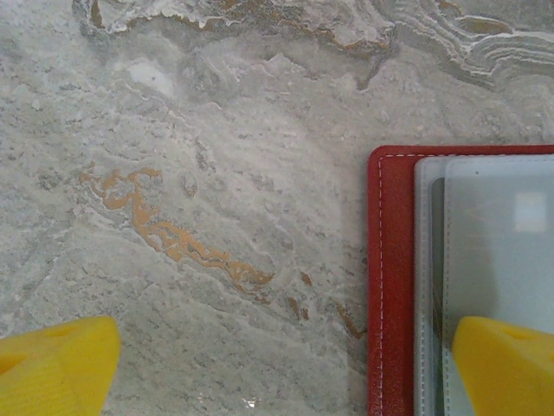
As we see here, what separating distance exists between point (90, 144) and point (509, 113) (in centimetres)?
13.4

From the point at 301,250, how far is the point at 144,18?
9.2 cm

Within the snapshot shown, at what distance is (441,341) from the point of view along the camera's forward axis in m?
0.10

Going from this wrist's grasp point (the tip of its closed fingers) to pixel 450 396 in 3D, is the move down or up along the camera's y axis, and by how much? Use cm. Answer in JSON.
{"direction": "down", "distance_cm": 2.0}

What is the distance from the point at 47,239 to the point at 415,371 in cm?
12.4

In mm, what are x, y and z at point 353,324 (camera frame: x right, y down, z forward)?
(22, 36, 105)

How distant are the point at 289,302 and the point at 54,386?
6.2cm

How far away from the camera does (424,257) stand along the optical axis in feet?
0.33

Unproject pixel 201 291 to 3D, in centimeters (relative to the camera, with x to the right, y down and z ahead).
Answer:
(-2.5, 2.6, 10.8)

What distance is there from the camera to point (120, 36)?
0.11 metres

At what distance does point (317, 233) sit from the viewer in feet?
0.35

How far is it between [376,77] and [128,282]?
103 mm

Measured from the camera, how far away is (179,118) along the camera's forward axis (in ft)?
0.36

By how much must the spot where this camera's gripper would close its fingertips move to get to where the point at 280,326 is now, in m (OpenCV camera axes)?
(-0.002, 0.002, 0.013)

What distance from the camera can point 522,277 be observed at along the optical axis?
0.10 meters

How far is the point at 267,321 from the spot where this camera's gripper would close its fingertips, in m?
0.01

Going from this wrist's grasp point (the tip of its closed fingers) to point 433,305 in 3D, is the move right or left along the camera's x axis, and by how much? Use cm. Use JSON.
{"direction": "right", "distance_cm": 4.3}

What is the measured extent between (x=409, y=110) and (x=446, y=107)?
1.2 centimetres

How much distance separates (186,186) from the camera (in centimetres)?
10.9

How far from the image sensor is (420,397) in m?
0.10

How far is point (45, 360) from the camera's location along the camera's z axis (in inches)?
2.64

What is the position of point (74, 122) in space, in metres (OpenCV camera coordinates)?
(-0.069, -0.029, 0.112)
